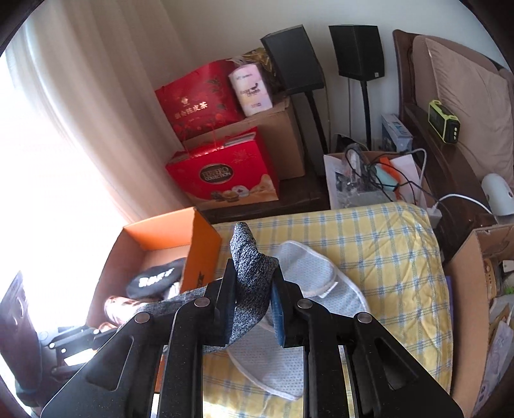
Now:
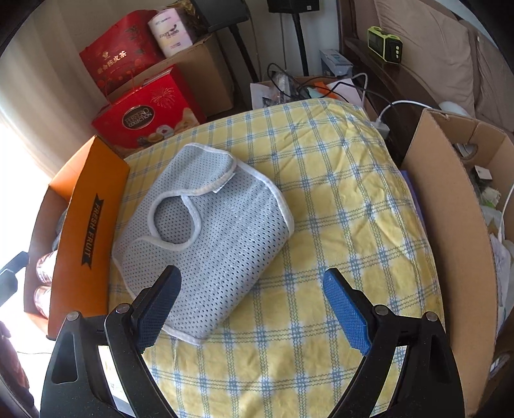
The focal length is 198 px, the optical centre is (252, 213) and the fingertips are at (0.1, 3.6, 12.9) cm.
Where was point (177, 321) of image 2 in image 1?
[280, 385]
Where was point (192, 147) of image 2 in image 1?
[296, 246]
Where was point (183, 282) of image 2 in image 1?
[286, 359]
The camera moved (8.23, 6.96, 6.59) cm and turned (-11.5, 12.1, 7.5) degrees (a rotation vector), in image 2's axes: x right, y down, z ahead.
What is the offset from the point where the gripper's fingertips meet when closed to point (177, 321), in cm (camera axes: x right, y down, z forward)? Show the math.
Same point in image 1: (280, 385)
Lens distortion: too large to triangulate
Estimated depth ≈ 14.4 cm
Right of the camera ≈ -6.5 cm
Down from the camera ≈ 9.4 cm
Offset = (right, down, depth) - fingertips = (-6.5, 9.4, 14.4) - (0.1, 3.6, 12.9) = (-6.6, 5.8, 1.5) cm
Between the fingers? no
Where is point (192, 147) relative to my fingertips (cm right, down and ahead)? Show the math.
Same point in image 1: (296, 246)
Lens distortion: too large to triangulate
Estimated depth ≈ 23.1 cm
Right of the camera ≈ -7.5 cm
Down from the camera ≈ -8.3 cm
Offset = (right, down, depth) - fingertips = (-7.5, -8.3, 23.1) - (0.1, 3.6, 12.9) = (-7.6, -11.9, 10.2) cm
Between the fingers? no
